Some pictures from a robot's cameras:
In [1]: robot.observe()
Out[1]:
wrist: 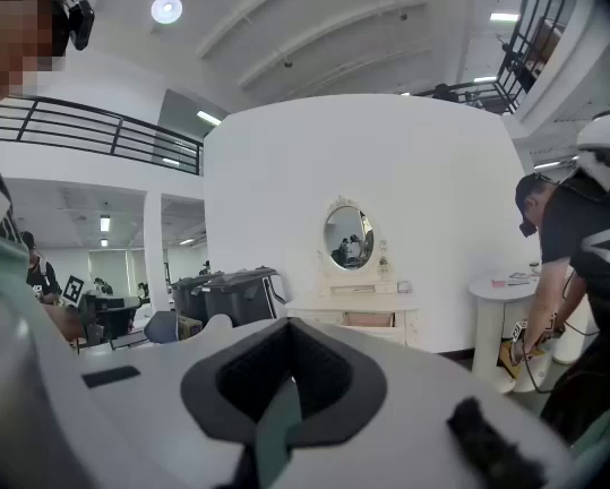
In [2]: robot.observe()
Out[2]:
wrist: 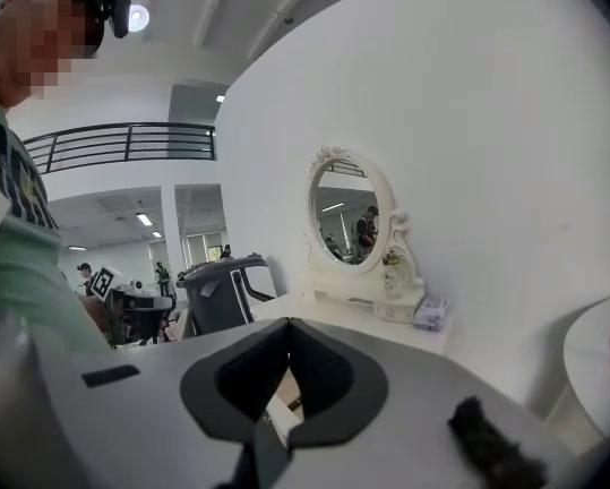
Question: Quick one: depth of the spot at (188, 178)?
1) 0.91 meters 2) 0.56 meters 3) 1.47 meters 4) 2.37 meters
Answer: 4

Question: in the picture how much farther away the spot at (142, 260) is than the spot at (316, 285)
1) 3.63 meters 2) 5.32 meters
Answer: 1

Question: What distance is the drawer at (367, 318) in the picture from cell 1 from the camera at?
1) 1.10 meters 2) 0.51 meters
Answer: 1

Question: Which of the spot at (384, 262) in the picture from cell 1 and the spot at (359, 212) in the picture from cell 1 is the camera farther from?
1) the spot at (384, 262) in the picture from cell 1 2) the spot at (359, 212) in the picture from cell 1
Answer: 2

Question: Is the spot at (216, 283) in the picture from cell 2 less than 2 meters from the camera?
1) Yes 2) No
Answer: 1

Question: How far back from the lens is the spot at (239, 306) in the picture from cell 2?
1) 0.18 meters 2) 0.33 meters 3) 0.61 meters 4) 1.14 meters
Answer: 4

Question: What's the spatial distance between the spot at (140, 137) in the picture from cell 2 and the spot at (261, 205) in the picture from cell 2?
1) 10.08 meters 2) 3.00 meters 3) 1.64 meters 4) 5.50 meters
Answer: 2

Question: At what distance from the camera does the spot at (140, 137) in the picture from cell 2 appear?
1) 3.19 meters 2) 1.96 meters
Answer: 2

